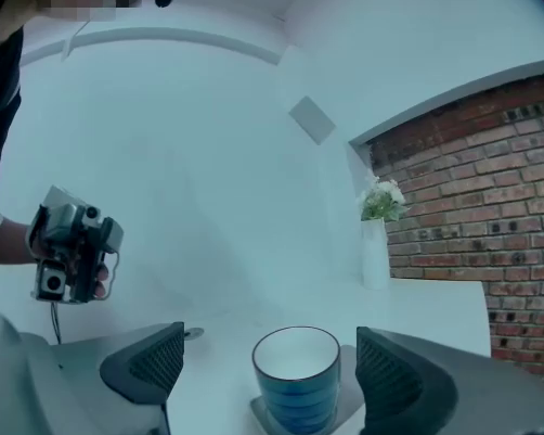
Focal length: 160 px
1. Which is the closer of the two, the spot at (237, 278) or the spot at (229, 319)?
The spot at (229, 319), it seems.
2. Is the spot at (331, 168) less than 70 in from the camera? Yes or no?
Yes.
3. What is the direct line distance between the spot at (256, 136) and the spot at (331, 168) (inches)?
Around 14.7 in.
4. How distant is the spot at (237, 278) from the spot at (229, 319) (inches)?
approx 5.5 in
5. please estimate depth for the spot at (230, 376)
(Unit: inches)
It's roughly 6.9 in from the lens.
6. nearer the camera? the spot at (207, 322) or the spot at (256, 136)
Looks like the spot at (207, 322).
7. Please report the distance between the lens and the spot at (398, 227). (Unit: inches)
Approximately 25.4 in.
